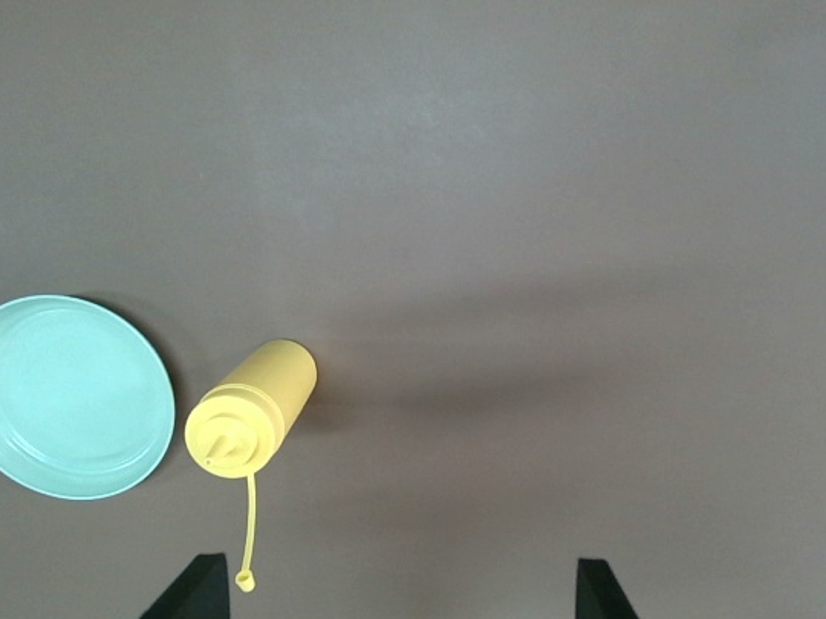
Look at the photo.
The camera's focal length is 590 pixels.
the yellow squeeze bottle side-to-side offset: Left 126 mm
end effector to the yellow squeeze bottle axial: 236 mm
